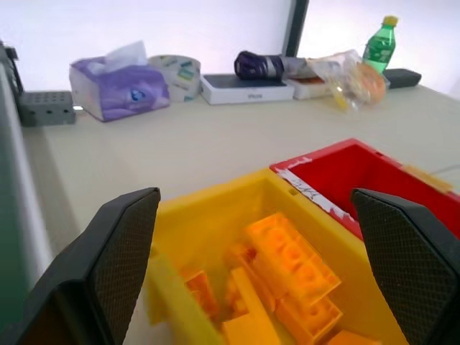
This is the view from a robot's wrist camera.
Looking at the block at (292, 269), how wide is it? 4.0 cm, roughly.
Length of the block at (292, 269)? 6.7 cm end to end.
